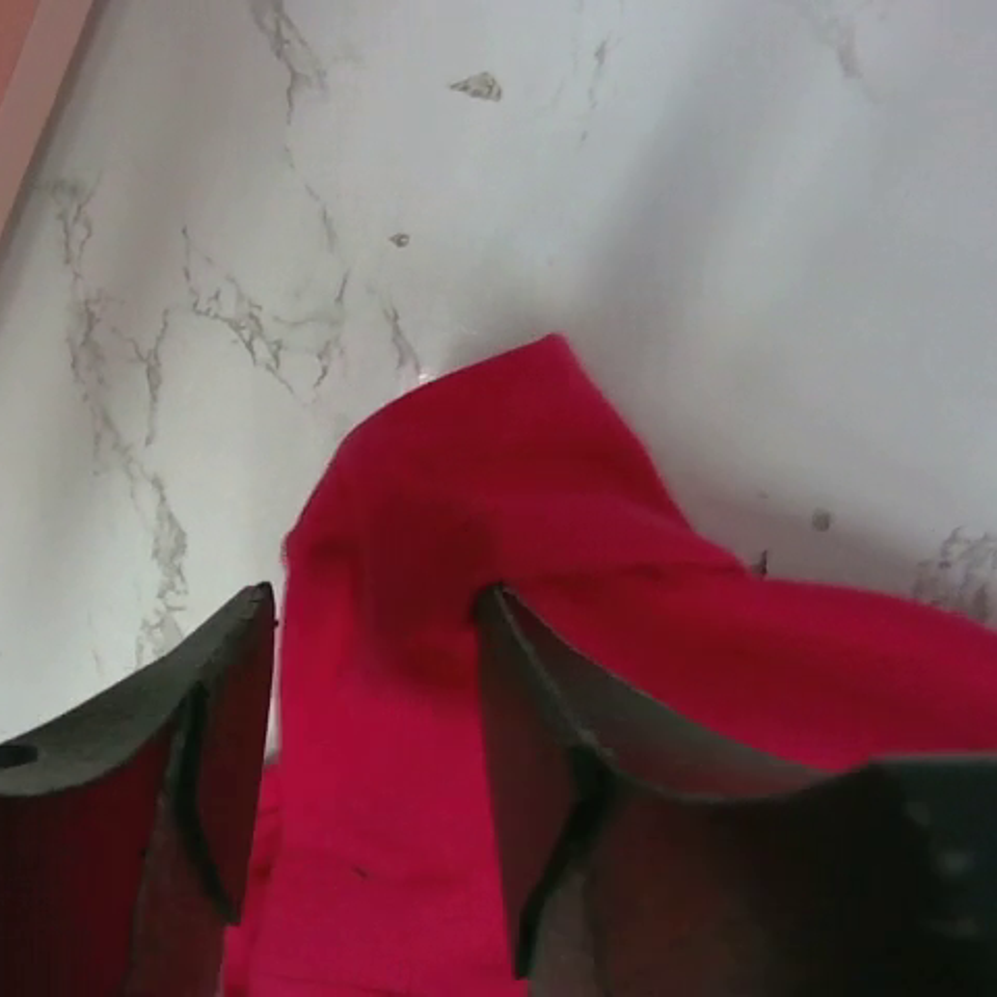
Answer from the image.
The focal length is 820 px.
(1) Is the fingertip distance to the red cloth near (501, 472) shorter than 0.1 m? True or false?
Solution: True.
